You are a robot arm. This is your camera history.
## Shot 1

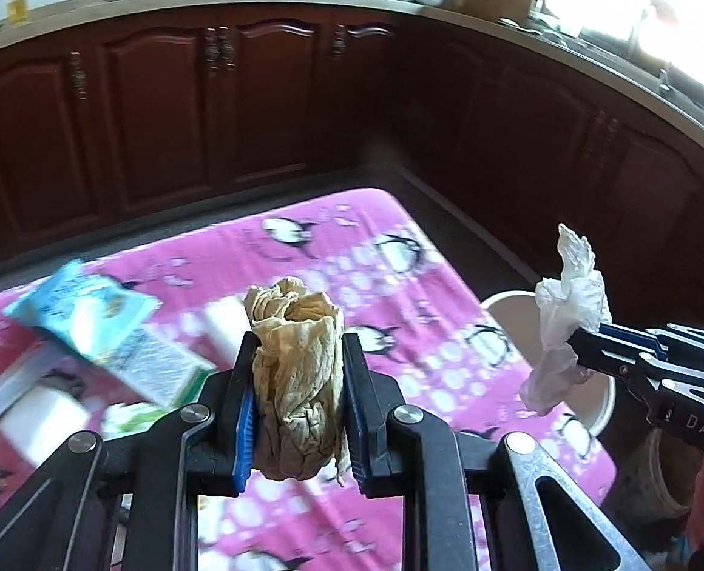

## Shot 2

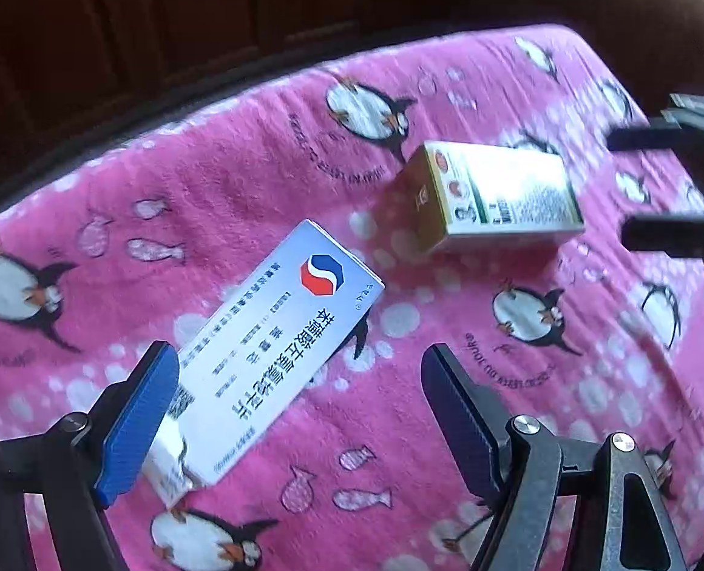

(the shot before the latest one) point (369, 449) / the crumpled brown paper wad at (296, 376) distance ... 0.029 m
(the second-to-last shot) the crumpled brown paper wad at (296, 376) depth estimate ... 0.096 m
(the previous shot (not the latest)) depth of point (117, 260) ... 0.304 m
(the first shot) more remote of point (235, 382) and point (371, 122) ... point (371, 122)
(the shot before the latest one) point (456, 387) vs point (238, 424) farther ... point (456, 387)
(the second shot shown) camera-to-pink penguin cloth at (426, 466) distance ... 0.148 m
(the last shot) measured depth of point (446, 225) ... 0.163 m
